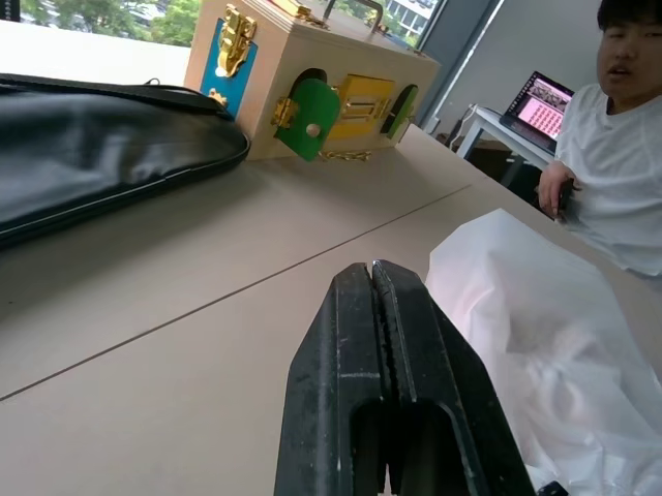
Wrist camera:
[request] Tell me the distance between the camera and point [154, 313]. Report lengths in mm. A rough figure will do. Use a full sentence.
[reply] The image puts point [154, 313] at a depth of 223 mm.
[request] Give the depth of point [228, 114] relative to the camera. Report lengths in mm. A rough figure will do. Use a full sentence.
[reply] The distance between the lens and point [228, 114] is 380 mm.
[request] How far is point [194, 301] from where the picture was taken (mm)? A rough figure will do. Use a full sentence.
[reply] Point [194, 301] lies at roughly 241 mm from the camera.
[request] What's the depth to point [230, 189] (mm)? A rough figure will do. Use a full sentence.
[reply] The distance from the camera to point [230, 189] is 346 mm.
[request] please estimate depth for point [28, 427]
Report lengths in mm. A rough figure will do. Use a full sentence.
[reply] Point [28, 427] is at a depth of 159 mm.
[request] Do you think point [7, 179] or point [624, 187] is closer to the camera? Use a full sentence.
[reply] For point [7, 179] versus point [624, 187], closer to the camera is point [7, 179].
